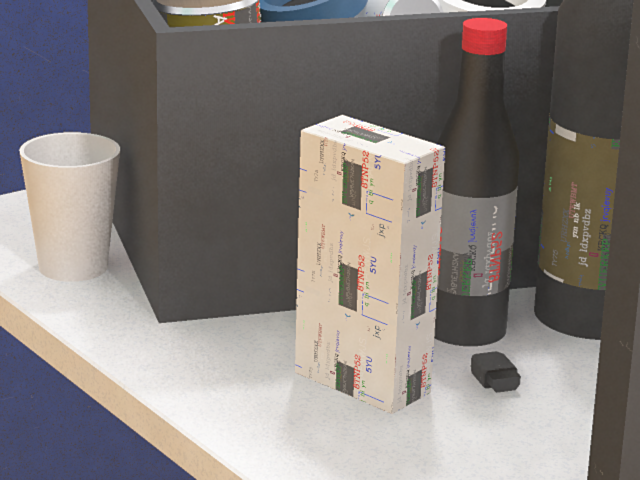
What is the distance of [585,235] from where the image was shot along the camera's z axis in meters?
1.317

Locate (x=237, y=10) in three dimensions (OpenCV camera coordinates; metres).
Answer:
(-0.064, -0.177, 1.429)

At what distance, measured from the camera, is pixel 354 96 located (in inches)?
52.09

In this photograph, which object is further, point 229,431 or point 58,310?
point 58,310

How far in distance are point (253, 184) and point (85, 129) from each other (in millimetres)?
578

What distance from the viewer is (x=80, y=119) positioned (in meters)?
1.862

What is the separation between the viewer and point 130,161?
4.630 feet

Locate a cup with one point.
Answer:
(71, 202)

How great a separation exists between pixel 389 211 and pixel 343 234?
0.046m

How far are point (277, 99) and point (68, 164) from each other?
0.214 m

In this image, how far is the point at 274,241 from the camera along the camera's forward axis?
1351 millimetres

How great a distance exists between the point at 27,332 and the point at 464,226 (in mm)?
334

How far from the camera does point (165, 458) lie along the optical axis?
2.083m

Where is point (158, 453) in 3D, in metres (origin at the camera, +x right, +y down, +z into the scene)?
(-0.181, 0.239, 2.074)

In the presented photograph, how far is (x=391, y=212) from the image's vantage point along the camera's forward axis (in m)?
1.182

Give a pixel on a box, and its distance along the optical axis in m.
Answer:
[368,261], 1.208 m

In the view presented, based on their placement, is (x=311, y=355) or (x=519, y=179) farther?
(x=519, y=179)

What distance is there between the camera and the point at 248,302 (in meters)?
1.365
